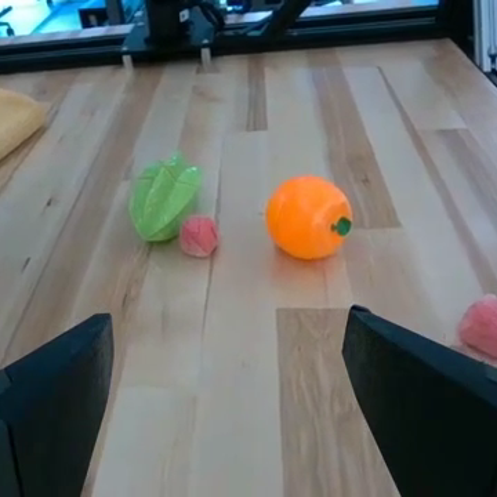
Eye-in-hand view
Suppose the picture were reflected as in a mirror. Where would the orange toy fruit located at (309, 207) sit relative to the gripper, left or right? left
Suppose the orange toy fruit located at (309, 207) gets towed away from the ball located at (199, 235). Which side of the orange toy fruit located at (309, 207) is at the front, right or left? right
